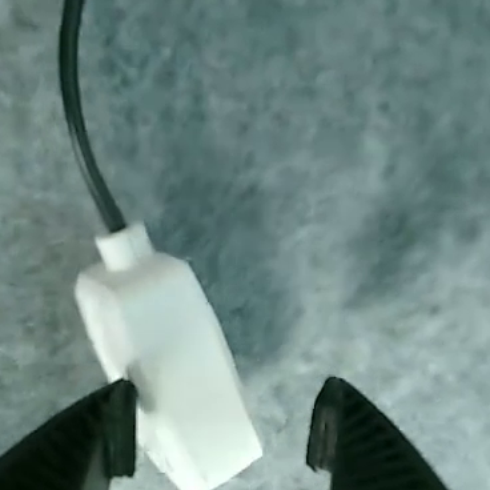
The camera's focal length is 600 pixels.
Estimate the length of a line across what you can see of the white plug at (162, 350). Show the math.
Physical size ≈ 5.7 cm
Opposite edges: (110, 236), (223, 482)
Apparent size = sqrt((223 - 110)^2 + (482 - 236)^2) = 271 px
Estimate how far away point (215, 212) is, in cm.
13.1
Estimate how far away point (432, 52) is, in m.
0.119
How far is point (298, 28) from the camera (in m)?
0.116
